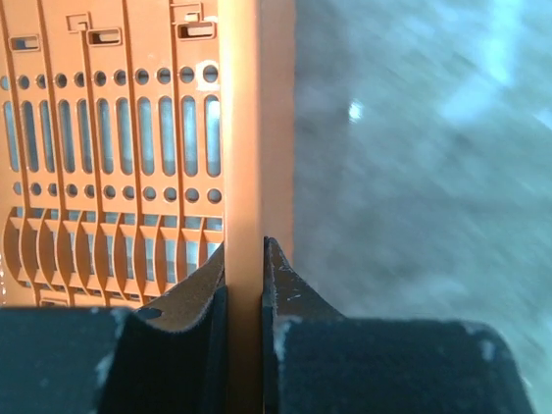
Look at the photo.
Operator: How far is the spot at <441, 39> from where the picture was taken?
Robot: Roughly 8.7 in.
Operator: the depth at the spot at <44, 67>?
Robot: Roughly 8.8 in.
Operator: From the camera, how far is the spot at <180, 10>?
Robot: Roughly 8.0 in.
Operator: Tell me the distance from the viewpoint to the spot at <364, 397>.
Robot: Roughly 1.2 in.
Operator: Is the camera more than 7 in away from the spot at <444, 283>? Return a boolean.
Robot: True
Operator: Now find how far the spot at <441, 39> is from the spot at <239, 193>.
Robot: Roughly 7.4 in.
